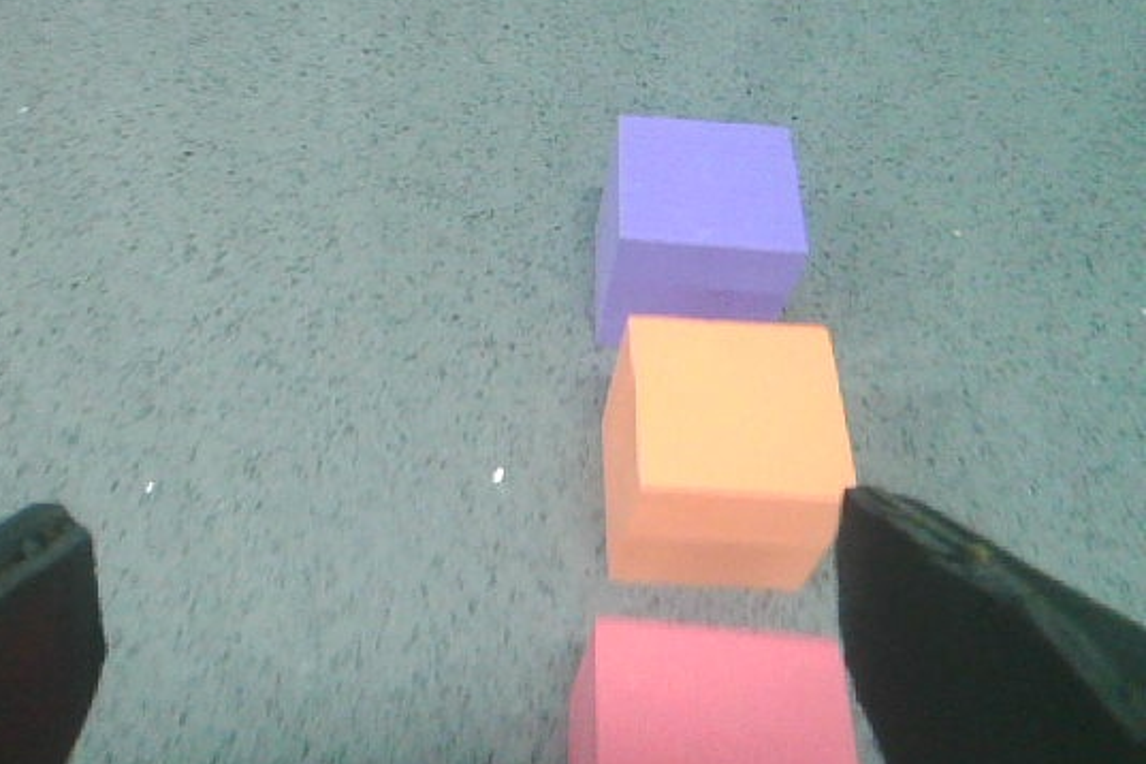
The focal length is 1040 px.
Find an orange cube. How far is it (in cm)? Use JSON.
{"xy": [724, 447], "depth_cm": 28.3}
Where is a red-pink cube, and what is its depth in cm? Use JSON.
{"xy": [720, 747], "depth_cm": 23.6}
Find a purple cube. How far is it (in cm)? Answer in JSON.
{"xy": [698, 227], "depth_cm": 33.7}
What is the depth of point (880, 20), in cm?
50.4
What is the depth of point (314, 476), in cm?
34.3
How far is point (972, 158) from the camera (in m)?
0.447
